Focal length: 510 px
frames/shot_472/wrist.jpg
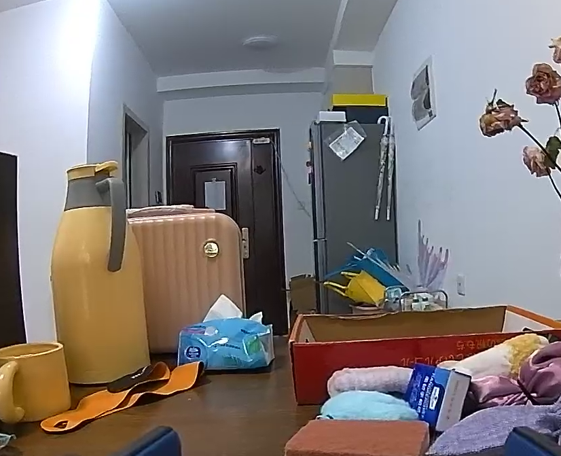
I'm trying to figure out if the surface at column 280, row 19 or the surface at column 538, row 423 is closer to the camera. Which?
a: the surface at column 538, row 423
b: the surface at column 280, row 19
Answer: a
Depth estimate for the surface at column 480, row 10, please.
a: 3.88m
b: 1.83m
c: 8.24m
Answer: b
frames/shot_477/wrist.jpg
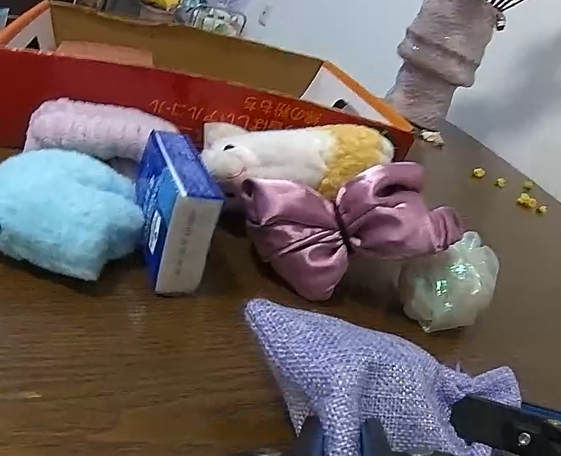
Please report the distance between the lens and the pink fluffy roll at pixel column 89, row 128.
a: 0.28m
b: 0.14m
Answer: a
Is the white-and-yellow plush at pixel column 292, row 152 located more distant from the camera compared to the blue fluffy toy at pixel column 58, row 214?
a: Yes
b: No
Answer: a
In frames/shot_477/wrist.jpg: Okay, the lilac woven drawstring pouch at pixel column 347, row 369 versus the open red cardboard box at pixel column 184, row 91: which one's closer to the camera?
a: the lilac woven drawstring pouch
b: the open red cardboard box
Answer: a
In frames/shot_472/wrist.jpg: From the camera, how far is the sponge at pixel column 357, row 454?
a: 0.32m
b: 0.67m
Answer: a
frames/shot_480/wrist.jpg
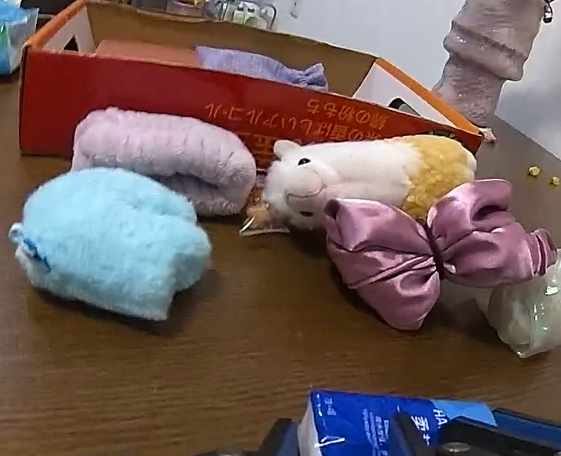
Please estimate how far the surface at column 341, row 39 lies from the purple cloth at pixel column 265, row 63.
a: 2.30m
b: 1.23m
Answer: b
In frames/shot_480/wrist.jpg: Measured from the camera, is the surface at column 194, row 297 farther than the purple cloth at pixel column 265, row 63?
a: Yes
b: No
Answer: b
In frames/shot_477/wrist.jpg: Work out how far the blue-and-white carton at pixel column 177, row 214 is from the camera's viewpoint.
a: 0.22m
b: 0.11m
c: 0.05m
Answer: a
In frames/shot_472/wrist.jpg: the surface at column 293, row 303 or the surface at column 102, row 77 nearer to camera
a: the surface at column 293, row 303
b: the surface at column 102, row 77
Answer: b
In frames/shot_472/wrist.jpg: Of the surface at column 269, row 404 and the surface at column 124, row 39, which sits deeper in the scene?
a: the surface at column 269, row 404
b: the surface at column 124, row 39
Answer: b
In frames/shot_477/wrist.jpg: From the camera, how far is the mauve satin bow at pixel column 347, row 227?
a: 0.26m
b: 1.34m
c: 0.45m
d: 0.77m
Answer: a
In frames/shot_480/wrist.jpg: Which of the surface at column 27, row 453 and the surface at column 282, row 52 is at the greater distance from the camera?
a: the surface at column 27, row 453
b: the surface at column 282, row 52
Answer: b
